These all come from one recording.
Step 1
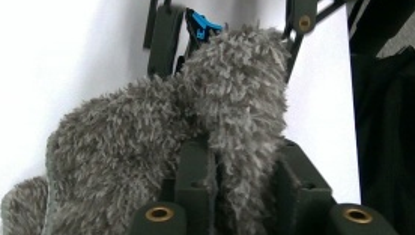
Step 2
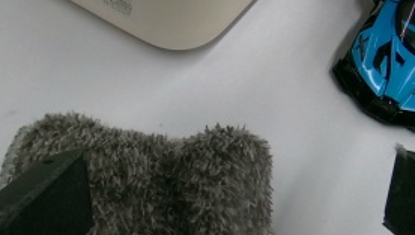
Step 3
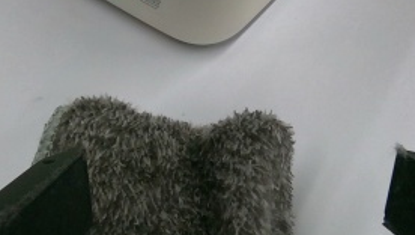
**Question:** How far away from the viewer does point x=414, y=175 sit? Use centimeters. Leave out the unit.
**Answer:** 8.1

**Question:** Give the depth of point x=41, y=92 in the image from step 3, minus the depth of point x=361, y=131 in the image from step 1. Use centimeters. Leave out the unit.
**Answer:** -12.0

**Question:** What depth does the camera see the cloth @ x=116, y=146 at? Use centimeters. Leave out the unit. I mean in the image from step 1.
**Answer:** 11.6

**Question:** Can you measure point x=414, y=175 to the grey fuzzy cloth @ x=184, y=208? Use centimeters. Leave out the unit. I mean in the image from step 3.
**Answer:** 9.1

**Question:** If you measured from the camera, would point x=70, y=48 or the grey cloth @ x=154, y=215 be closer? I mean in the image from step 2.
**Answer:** grey cloth @ x=154, y=215

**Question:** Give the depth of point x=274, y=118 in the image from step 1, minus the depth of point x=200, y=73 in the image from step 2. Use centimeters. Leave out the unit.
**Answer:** -10.1

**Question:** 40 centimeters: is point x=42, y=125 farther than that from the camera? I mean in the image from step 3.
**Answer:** No

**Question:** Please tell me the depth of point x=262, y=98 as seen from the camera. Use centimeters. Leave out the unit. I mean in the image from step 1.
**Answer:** 9.4

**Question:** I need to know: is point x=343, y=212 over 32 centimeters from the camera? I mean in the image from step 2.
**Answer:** No

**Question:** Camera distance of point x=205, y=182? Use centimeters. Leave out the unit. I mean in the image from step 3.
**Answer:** 14.3

